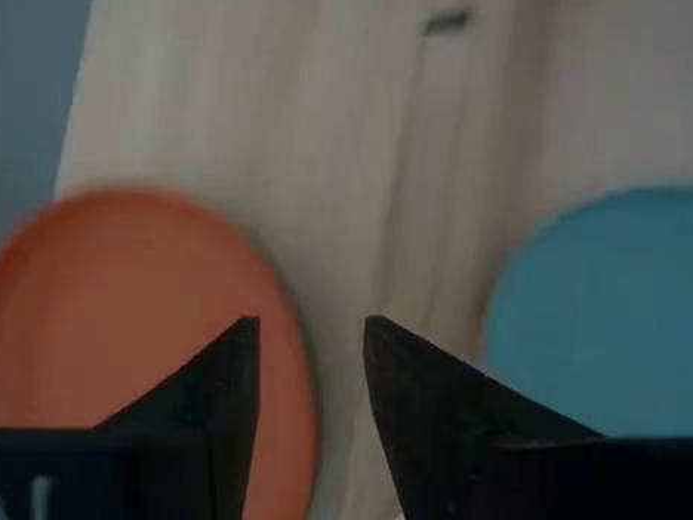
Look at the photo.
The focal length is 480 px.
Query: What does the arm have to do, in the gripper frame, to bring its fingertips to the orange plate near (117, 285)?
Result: left: 137 mm / down: 93 mm / forward: 252 mm
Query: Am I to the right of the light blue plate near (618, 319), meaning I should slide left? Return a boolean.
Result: false
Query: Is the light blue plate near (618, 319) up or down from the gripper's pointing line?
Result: down
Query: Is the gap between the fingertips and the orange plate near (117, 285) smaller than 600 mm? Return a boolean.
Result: true
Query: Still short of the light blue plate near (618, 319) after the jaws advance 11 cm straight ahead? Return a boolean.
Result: true
